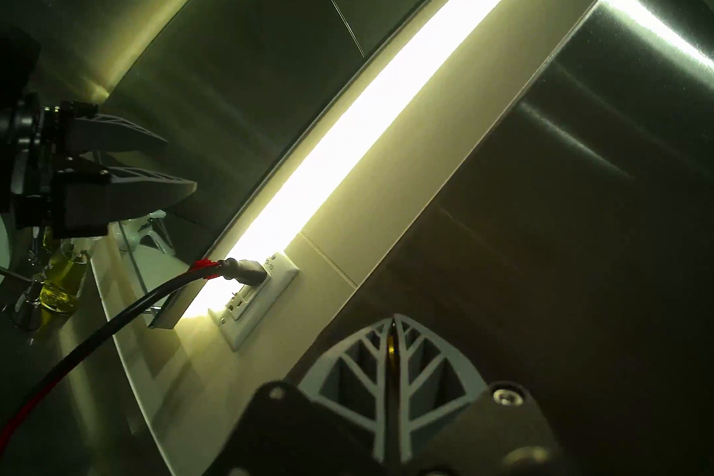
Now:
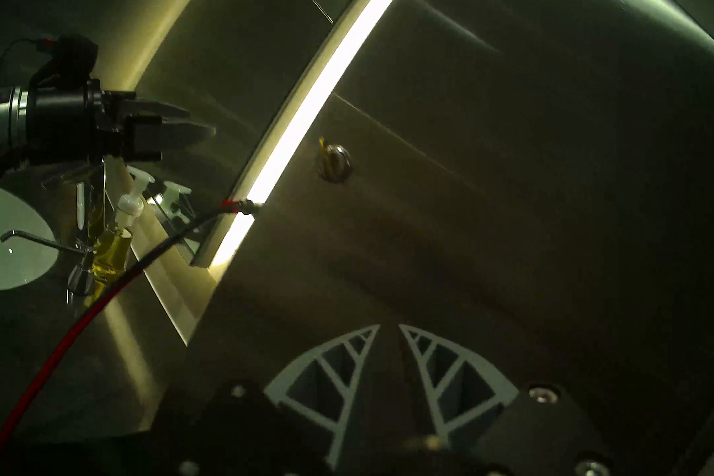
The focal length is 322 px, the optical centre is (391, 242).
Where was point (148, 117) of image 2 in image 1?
[89, 173]
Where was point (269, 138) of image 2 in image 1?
[270, 183]
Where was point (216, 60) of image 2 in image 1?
[219, 58]
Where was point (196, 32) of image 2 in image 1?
[202, 21]
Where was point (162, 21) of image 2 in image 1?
[168, 2]
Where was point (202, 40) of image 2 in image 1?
[207, 32]
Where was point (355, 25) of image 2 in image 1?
[398, 55]
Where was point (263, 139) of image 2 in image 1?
[262, 183]
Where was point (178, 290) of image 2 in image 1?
[135, 335]
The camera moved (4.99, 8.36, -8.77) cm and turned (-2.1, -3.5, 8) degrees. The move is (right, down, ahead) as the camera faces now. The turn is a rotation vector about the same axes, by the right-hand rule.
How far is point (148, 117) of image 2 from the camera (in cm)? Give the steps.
In image 1: (89, 173)
Lens distortion: too large to triangulate
Estimated depth ≈ 23.5 cm
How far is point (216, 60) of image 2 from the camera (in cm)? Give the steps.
In image 1: (219, 58)
Lens distortion: too large to triangulate
Estimated depth ≈ 68.9 cm
